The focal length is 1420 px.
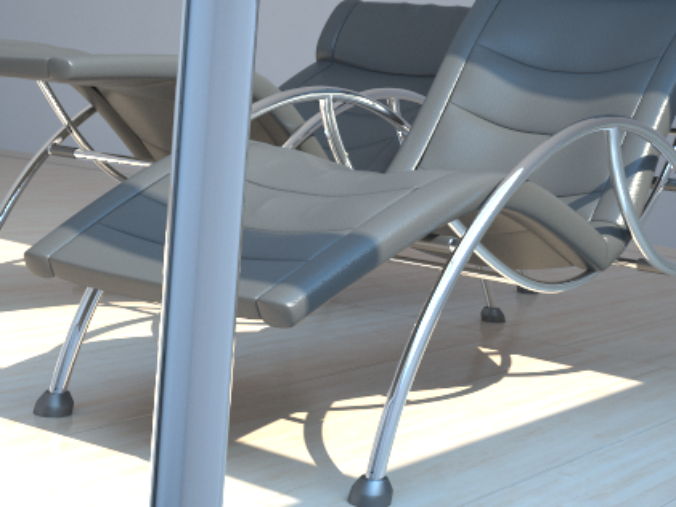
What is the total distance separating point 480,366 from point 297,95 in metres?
0.84

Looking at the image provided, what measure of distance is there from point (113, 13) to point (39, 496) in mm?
6010

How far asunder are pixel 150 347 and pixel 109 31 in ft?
15.9

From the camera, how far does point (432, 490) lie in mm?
2513

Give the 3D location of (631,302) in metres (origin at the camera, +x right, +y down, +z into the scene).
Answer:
(1.00, 0.17, 4.80)

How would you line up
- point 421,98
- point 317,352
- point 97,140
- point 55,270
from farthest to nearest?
point 97,140 → point 421,98 → point 317,352 → point 55,270

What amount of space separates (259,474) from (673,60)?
1.52m

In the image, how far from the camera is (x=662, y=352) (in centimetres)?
394

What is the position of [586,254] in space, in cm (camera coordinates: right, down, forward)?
(54, 0, 304)

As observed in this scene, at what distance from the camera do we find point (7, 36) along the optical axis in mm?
8570

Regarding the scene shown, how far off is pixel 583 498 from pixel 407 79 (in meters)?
2.38

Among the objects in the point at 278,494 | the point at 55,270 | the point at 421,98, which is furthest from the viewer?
the point at 421,98

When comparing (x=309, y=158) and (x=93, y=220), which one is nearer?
(x=93, y=220)

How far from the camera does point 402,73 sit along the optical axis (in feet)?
15.5

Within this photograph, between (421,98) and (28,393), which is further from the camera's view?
(421,98)

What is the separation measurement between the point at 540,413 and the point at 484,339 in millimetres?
823

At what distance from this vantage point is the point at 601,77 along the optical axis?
3498mm

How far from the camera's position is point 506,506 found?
8.03 feet

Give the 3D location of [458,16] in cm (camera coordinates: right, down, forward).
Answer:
(40, -78, 467)

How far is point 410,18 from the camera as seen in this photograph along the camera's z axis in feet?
15.7

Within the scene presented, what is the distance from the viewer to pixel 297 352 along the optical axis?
360cm

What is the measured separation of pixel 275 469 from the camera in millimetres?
2580

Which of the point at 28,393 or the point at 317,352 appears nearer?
the point at 28,393
